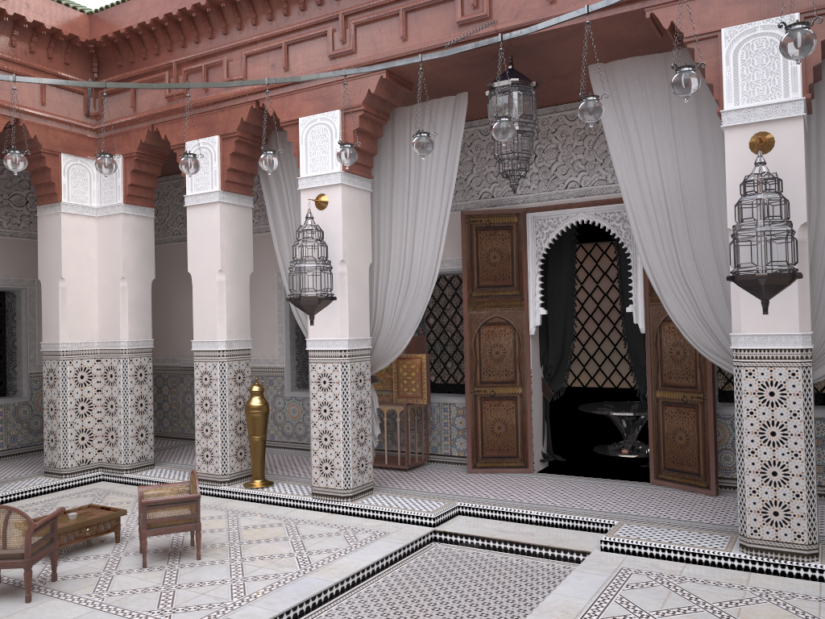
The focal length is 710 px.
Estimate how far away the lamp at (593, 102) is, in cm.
217.2
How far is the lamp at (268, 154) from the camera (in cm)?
274.1
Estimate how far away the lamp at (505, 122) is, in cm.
237.3
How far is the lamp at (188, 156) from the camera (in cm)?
276.5
